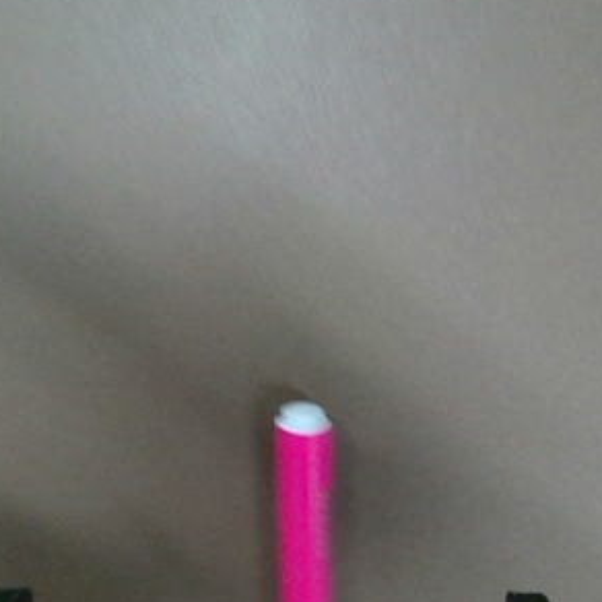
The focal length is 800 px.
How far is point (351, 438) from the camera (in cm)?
23.8
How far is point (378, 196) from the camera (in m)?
0.224
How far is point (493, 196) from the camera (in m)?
0.227
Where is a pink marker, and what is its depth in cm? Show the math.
Location: (304, 431)
Endpoints: (280, 598), (331, 597)
Span in pixels = √((331 - 280)² + (598 - 597)²) = 51 px
Real span ≈ 1.5 cm
Distance from the camera = focal length × real span / span in pixels = 800 × 1.5 / 51 = 23.5 cm
